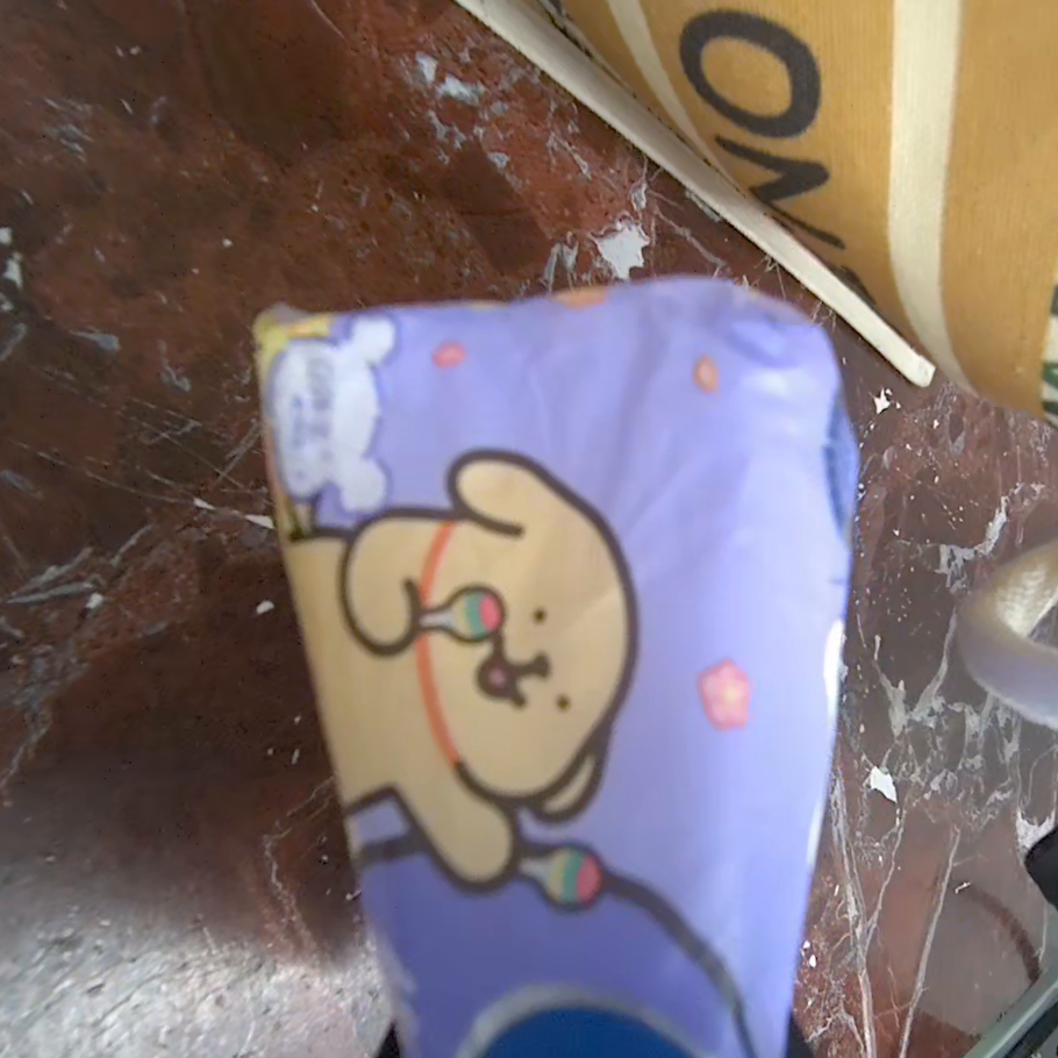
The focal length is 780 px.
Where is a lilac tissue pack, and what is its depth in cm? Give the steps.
Pixel: (564, 480)
Endpoints: (340, 795), (829, 756)
Size in pixels = sqrt((829 - 340)**2 + (795 - 756)**2) = 491 px
Real size ~ 3.7 cm
Distance = focal length * real size / size in pixels = 780 * 3.7 / 491 = 5.9 cm
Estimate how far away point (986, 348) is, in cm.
13.5
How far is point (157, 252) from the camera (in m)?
0.152
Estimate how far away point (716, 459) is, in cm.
6.1
